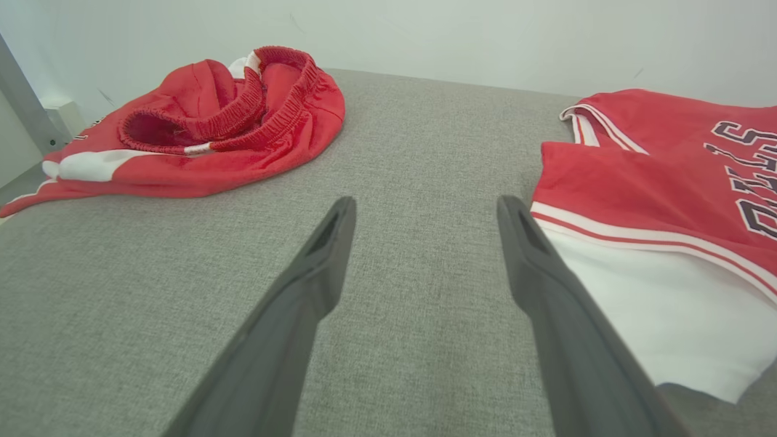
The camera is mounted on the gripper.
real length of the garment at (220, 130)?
247 millimeters
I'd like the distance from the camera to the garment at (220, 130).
272 millimeters
